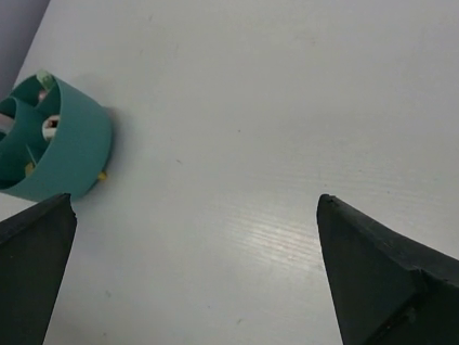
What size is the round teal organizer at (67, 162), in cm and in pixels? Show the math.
True size ≈ 13.8 cm
Opposite edges: (30, 200), (64, 82)
Size in pixels = sqrt((64 - 30)^2 + (200 - 82)^2) = 123 px
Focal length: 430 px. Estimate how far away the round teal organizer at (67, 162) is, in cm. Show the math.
Distance = focal length * true size / size in pixels = 430 * 13.8 / 123 = 48.2 cm
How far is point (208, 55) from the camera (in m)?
0.494
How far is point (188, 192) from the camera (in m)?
0.439
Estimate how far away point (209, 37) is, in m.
0.505
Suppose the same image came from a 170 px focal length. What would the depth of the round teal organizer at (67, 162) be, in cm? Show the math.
Distance = focal length * true size / size in pixels = 170 * 13.8 / 123 = 19.1 cm
